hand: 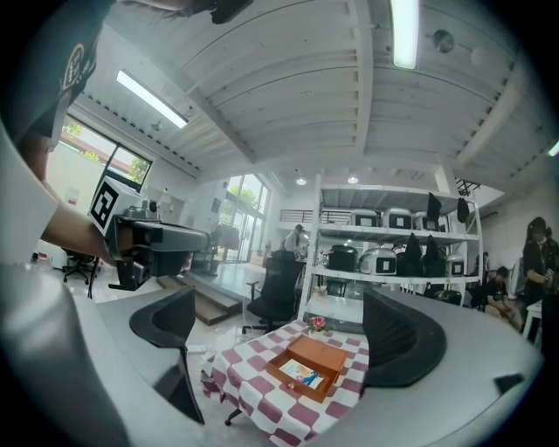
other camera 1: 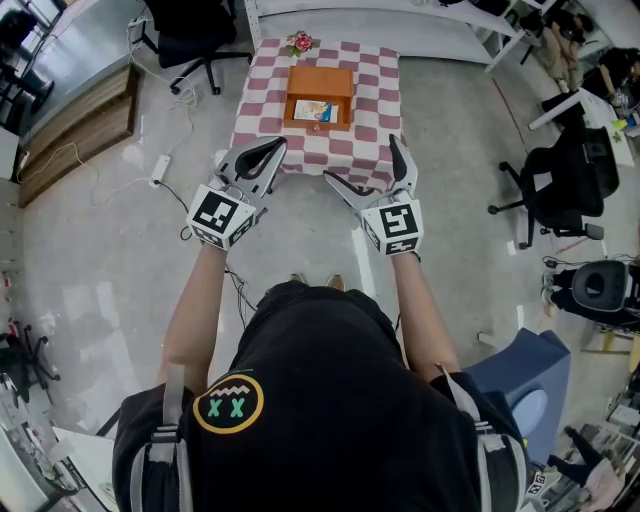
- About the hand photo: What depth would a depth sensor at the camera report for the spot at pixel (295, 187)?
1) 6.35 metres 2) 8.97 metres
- 1
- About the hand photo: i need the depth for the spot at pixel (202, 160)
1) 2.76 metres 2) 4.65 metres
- 1
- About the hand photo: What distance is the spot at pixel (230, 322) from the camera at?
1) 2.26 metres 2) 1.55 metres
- 2
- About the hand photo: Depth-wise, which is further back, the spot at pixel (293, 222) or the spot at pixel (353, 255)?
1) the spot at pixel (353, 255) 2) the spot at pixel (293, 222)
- 2
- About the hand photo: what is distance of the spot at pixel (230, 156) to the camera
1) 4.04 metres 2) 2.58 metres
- 2
